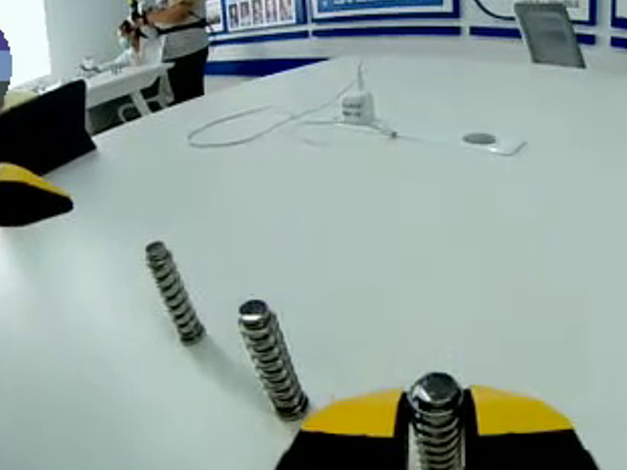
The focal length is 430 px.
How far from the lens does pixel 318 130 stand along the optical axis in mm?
541

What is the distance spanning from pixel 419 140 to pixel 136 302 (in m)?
0.34

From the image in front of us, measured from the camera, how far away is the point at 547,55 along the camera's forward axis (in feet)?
3.46

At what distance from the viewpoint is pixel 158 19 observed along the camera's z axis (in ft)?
7.17

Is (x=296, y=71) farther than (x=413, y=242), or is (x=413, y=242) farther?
(x=296, y=71)

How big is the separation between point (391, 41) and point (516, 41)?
831mm

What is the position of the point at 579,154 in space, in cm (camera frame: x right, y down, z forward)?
(26.3, -7.8, 35.9)

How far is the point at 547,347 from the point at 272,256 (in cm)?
18.6

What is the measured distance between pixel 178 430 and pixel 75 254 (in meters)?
0.23

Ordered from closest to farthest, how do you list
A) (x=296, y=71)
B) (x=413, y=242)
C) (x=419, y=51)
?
(x=413, y=242) < (x=296, y=71) < (x=419, y=51)

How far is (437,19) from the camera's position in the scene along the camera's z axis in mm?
2110

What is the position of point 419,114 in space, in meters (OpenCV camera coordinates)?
(0.141, -0.164, 0.547)

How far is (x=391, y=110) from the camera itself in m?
0.59

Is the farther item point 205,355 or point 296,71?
point 296,71

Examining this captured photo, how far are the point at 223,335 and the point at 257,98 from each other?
0.65 m

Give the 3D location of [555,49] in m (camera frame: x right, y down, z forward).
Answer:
(0.737, -0.587, 1.084)

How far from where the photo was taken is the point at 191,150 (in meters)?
0.55

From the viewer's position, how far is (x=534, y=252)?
0.24 m

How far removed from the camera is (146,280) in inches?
11.47

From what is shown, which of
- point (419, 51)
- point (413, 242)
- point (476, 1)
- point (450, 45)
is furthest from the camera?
point (419, 51)

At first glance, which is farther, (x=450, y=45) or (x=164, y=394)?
(x=450, y=45)

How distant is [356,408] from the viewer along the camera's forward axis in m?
0.10

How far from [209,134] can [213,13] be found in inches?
146.22
